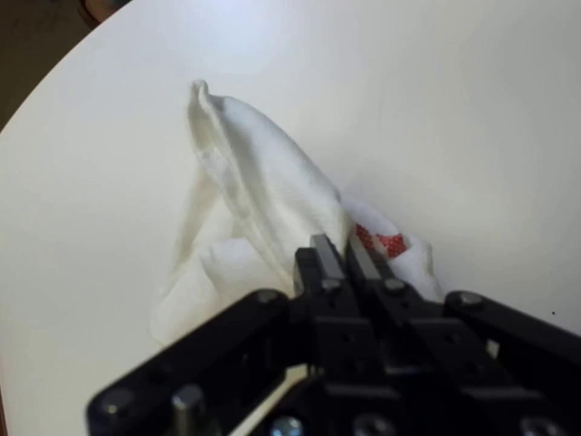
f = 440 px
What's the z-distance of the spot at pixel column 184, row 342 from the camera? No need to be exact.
~0.10 m.
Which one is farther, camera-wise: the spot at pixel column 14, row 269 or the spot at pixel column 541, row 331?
The spot at pixel column 14, row 269.
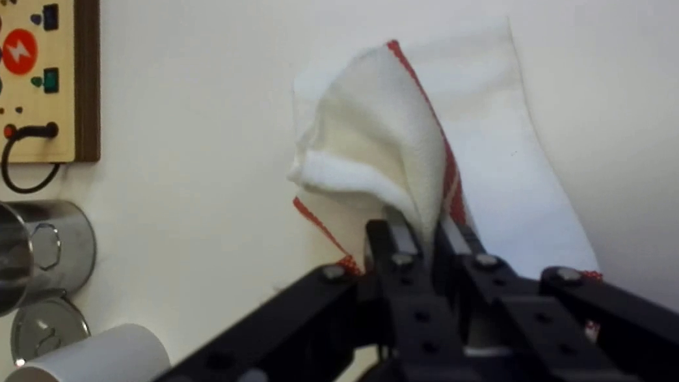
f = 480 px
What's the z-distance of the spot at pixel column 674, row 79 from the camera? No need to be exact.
~0.29 m.
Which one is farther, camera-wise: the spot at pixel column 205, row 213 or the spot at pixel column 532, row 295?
The spot at pixel column 205, row 213.
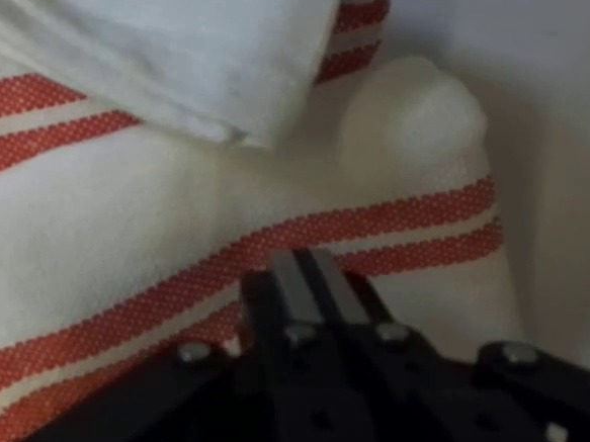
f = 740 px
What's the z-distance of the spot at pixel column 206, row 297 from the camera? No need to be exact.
~0.18 m.
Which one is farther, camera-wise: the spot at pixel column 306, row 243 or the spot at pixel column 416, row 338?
The spot at pixel column 306, row 243.
